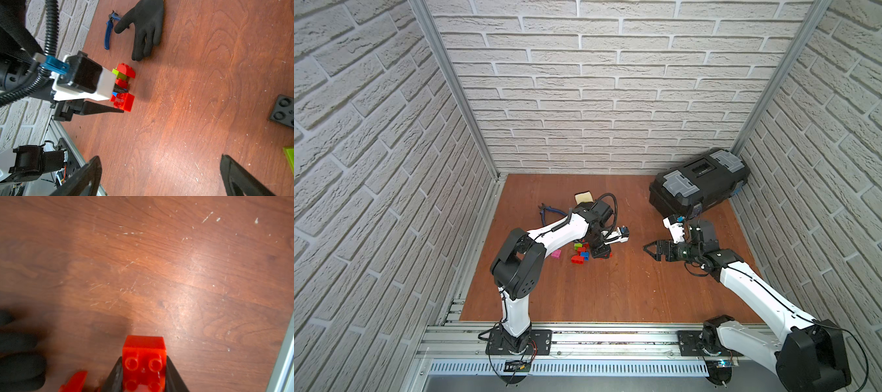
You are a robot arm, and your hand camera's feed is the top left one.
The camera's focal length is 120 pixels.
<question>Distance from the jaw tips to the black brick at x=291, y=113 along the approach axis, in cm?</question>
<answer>Around 5.4 cm forward.</answer>
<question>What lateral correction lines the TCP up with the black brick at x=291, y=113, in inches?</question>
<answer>5.9 in to the right.</answer>
